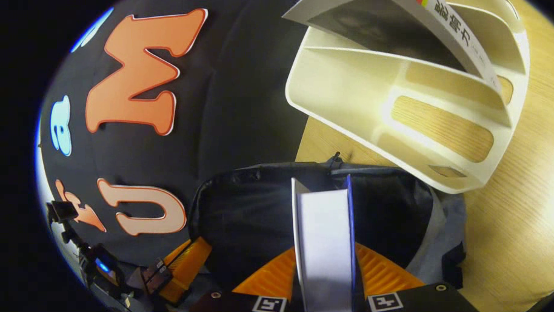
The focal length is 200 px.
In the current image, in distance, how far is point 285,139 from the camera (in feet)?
1.884

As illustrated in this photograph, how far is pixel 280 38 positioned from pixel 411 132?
1.359 ft

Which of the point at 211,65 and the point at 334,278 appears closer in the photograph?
the point at 334,278

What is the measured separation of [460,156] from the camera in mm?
159

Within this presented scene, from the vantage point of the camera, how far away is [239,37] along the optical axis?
394 millimetres

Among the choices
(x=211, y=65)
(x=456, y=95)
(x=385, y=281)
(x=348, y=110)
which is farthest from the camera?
(x=211, y=65)

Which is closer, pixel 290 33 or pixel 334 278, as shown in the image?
pixel 334 278

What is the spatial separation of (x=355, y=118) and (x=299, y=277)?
0.247 m

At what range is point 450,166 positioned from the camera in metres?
0.158

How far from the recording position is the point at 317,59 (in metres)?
0.224

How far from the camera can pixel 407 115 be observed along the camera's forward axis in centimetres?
24.3

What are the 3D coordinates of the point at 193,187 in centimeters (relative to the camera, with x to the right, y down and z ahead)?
(-24.9, 9.8, 52.8)

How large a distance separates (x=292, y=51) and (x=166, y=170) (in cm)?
49.1

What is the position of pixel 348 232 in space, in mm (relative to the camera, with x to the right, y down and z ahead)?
(38, 47, 93)

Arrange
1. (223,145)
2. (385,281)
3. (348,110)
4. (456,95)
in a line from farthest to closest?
(223,145)
(348,110)
(456,95)
(385,281)

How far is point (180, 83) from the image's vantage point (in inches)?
15.79

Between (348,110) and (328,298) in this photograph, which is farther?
(348,110)

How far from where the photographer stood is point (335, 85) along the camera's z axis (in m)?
0.247

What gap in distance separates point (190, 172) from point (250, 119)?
0.233 meters

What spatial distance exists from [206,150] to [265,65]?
290 millimetres

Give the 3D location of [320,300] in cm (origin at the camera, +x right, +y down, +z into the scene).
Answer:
(2.0, 9.8, 8.3)

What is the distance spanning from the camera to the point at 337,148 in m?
0.431

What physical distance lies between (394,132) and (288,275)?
0.274 meters
